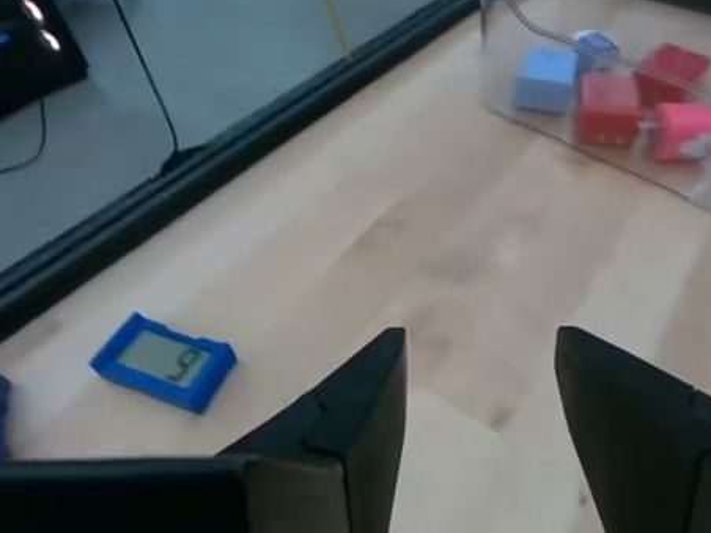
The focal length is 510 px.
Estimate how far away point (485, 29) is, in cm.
38.1
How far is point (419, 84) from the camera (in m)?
0.458
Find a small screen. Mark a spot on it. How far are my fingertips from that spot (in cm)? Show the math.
Where the fingertips would meet: pixel (479, 344), depth ≈ 11.0 cm
Small screen: pixel (165, 362), depth ≈ 26.5 cm
Forward = object depth - fingertip depth = 26.5 - 11.0 = 15.5 cm
Right of the fingertips ≈ -15.0 cm
Down from the fingertips ≈ 3.7 cm
Total distance = √(forward² + right² + down²) = √(15.5² + (-15.0)² + 3.7²) = 21.9 cm
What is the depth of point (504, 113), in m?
0.419
